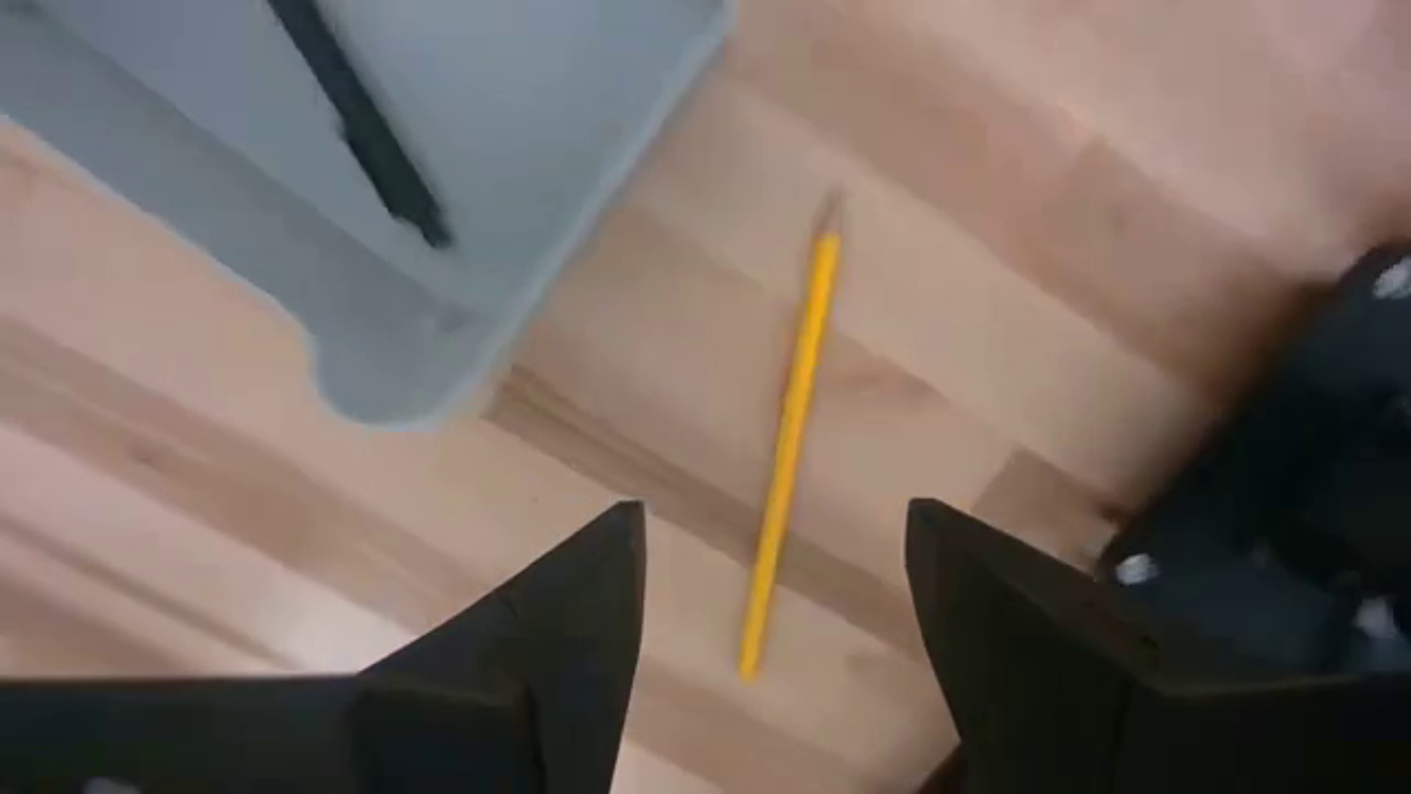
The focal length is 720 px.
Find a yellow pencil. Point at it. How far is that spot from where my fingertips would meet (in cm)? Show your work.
Where the fingertips would meet: at (777, 522), depth ≈ 10.9 cm
Yellow pencil: at (830, 239), depth ≈ 21.2 cm
Ahead = object depth - fingertip depth = 21.2 - 10.9 = 10.3 cm
Right of the fingertips ≈ 2.6 cm
Down from the fingertips ≈ -6.6 cm
Straight-line distance = √(ahead² + right² + down²) = √(10.3² + 2.6² + (-6.6)²) = 12.5 cm
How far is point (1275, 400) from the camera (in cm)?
20.3
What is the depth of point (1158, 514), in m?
0.219
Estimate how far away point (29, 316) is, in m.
0.231
